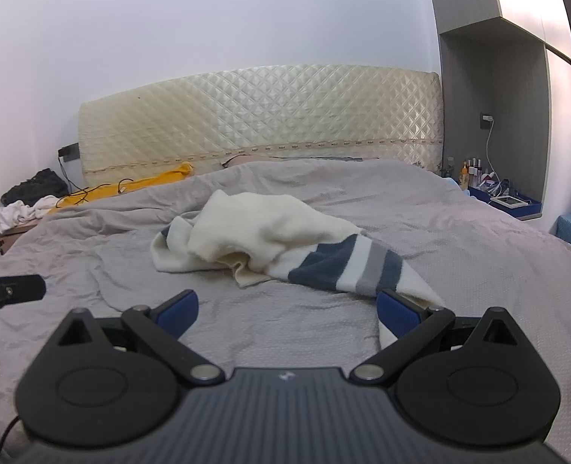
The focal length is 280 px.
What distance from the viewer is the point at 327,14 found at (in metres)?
1.013

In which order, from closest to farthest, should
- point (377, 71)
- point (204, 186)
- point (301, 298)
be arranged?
point (301, 298) → point (204, 186) → point (377, 71)

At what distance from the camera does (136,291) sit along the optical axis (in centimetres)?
45.8

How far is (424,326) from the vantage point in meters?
0.073

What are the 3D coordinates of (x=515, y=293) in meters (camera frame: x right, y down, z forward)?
(0.354, 0.098, 0.311)

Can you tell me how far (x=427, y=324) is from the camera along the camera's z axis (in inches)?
2.93

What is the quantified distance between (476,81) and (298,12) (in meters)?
0.992

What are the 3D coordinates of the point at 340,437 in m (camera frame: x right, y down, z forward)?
(0.010, 0.037, 0.039)

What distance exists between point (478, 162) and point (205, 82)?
1436 mm

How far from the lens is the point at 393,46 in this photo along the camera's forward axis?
1077mm

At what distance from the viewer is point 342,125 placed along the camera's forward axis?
1116 millimetres

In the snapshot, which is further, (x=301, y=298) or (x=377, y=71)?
(x=377, y=71)

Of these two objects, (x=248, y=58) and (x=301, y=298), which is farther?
(x=248, y=58)

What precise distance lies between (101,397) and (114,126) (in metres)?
1.378

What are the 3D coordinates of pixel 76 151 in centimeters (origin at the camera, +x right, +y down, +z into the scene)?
(-113.6, -43.0, 114.1)

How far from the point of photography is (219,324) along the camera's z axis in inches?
14.48

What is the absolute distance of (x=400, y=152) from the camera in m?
1.163

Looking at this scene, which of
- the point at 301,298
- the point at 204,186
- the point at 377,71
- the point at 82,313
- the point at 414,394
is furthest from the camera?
the point at 377,71

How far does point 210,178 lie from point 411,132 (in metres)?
0.919

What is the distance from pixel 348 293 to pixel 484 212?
0.512 metres

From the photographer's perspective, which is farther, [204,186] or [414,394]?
[204,186]

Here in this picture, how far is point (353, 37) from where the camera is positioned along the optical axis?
1058 millimetres

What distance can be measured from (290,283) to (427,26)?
1504 millimetres
